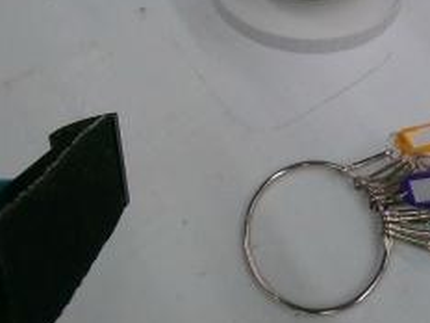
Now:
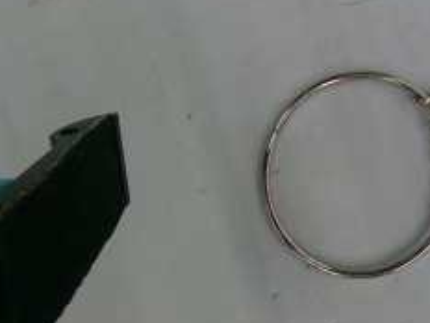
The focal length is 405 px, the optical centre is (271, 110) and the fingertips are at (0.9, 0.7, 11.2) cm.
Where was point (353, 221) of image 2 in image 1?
[320, 269]
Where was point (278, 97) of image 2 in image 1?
[246, 193]
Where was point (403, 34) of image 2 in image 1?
[319, 136]
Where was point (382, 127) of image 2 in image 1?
[322, 196]
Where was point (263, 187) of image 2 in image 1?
[247, 260]
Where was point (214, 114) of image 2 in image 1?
[201, 216]
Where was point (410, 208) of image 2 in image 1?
[360, 249]
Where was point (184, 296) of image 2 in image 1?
out of view
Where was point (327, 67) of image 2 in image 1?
[273, 167]
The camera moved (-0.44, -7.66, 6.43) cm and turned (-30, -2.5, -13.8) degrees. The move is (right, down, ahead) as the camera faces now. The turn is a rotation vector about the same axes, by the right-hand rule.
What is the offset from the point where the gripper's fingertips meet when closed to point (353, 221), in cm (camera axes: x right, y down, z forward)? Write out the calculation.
Same point in image 1: (320, 269)
Lens distortion: small
Without the rotation = (320, 269) rotated by (30, 2.5, 13.8) degrees = (322, 60)
Disparity in y = 60 - 221 = -161 px
Pixels from centre = 60 - 110 = -50 px
Depth = (focal length * move down - pixels from centre * move ahead) / disparity = (405 * (-7.66) - (-50) * 6.43) / (-161) = (-3102.3 - (-321.5)) / (-161) = -2780.8 / (-161) = 17.3 cm
Right of the camera = (x - centre x) * depth / focal length = (353 - 271) * 17.3 / 405 = 3.5 cm
Down from the camera = (y - centre y) * depth / focal length = (221 - 110) * 17.3 / 405 = 4.7 cm
From the fingertips = (right, down, depth) - fingertips = (3.5, 4.7, 17.3) - (0.9, 0.7, 11.2) = (2.6, 4.0, 6.1) cm
Would the fingertips close on that exact spot? no
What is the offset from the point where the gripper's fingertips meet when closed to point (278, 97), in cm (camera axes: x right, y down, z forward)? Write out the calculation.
Same point in image 1: (246, 193)
Lens distortion: small
Without the rotation = (246, 193) rotated by (30, 2.5, 13.8) degrees = (270, -29)
Disparity in y = -29 - 97 = -126 px
Pixels from centre = -29 - 110 = -139 px
Depth = (focal length * move down - pixels from centre * move ahead) / disparity = (405 * (-7.66) - (-139) * 6.43) / (-126) = (-3102.3 - (-893.77)) / (-126) = -2208.53 / (-126) = 17.5 cm
Right of the camera = (x - centre x) * depth / focal length = (278 - 271) * 17.5 / 405 = 0.3 cm
Down from the camera = (y - centre y) * depth / focal length = (97 - 110) * 17.5 / 405 = -0.6 cm
From the fingertips = (right, down, depth) - fingertips = (0.3, -0.6, 17.5) - (0.9, 0.7, 11.2) = (-0.6, -1.3, 6.3) cm
Would the fingertips close on that exact spot? no
